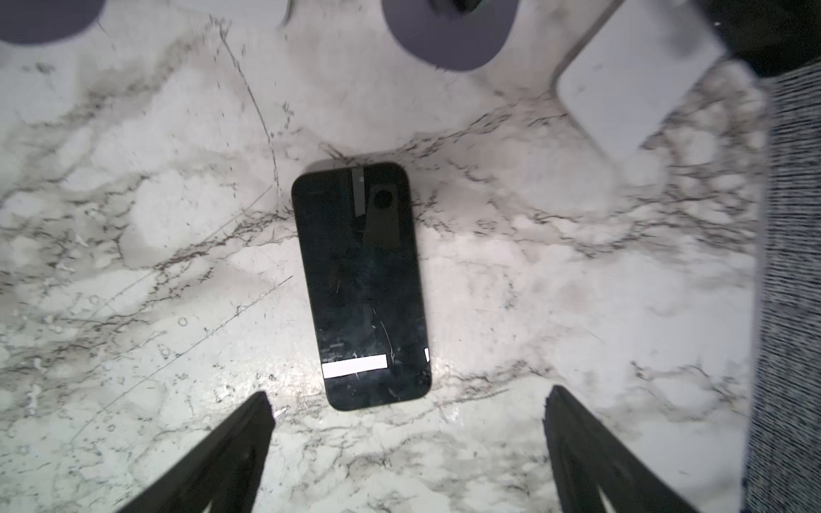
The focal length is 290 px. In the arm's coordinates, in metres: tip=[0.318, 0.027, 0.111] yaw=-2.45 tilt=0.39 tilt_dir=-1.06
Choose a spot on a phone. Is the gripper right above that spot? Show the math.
Phone: at (361, 284)
Spot straight below the gripper: (385, 318)
Gap right in the picture ≈ -0.015 m
Gap up in the picture ≈ 0.020 m
Picture right, in the arm's axes = (cos(yaw), sin(yaw)) = (cos(-2.45), sin(-2.45)) = (-0.770, -0.638)
Picture up, in the arm's axes = (-sin(yaw), cos(yaw)) = (0.638, -0.770)
Move = gap right × picture right + gap up × picture up = -0.015 × (-0.770, -0.638) + 0.020 × (0.638, -0.770) = (0.024, -0.006) m
Goal = tip + move = (0.318, 0.027) + (0.024, -0.006) = (0.342, 0.021) m
Distance to move = √(0.024² + (-0.006)²) = 0.025 m
Lined up (within 0.02 m)? 0.025 ≥ 0.02, so no
